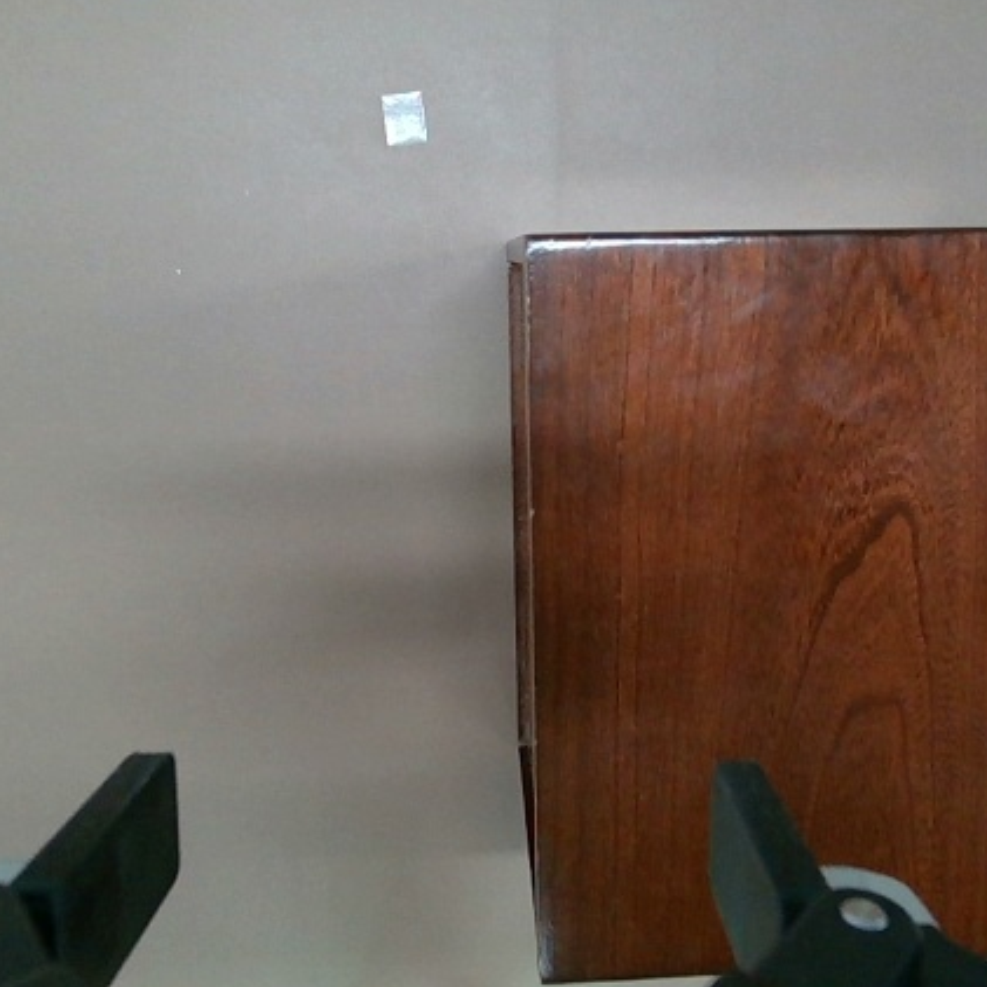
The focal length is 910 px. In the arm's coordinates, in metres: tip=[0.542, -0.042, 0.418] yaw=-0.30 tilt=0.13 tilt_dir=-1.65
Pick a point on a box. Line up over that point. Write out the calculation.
Box: pixel (826, 570)
Going straight down, the gripper lands at: (468, 392)
Offset right in the image ≈ 0.153 m
Offset up in the image ≈ -0.046 m
Image right, in the arm's axes = (cos(yaw), sin(yaw)) = (cos(-0.30), sin(-0.30)) = (0.955, -0.296)
Image up, in the arm's axes = (-sin(yaw), cos(yaw)) = (0.296, 0.955)
Move = offset right * image right + offset up * image up = 0.153 * (0.955, -0.296) + (-0.046) * (0.296, 0.955) = (0.132, -0.089) m
Target = tip + move = (0.542, -0.042) + (0.132, -0.089) = (0.674, -0.131) m
Distance to move = sqrt(0.132^2 + (-0.089)^2) = 0.159 m
Lined up before moving (within 0.02 m)? 0.159 >= 0.02, so no
